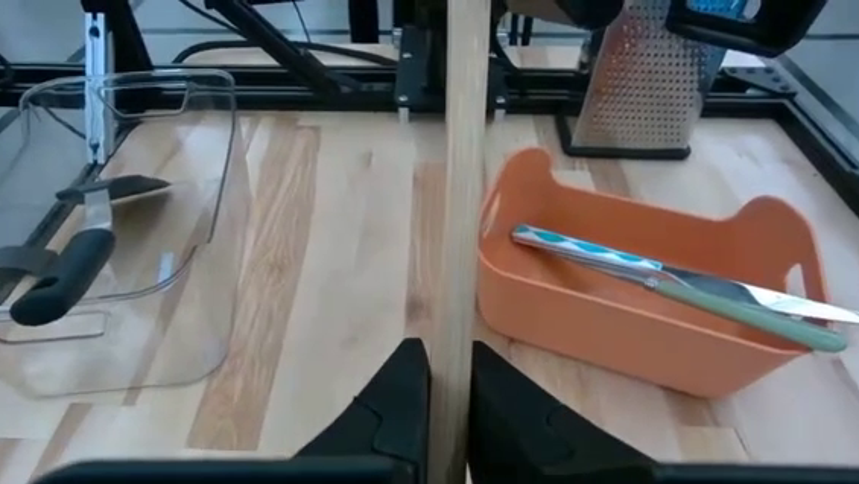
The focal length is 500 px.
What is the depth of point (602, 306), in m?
0.282
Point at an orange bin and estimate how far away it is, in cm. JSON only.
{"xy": [555, 305], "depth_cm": 29.9}
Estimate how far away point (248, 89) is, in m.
0.579
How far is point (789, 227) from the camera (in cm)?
32.6
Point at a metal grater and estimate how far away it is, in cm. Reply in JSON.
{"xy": [654, 67], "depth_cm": 45.0}
